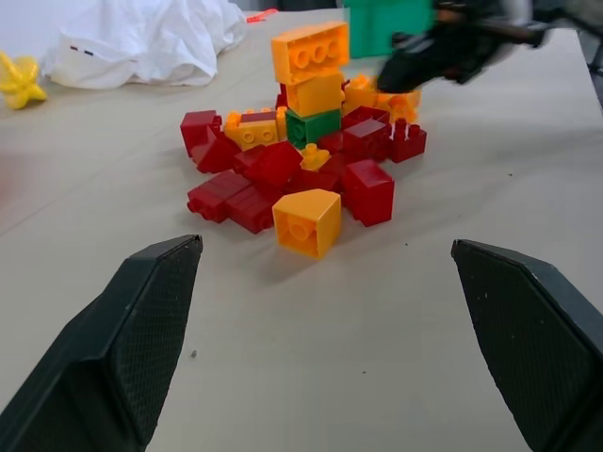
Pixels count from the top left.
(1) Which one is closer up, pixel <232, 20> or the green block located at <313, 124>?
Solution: green block located at <313, 124>
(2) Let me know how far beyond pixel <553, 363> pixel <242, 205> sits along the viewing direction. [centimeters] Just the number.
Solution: 18.3
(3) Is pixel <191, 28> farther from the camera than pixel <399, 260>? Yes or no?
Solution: yes
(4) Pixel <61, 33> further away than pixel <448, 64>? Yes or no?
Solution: yes
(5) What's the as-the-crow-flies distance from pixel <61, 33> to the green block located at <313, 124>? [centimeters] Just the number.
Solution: 45.8
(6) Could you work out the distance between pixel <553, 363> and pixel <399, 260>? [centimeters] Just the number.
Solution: 15.3
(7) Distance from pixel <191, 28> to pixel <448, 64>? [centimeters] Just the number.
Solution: 40.6
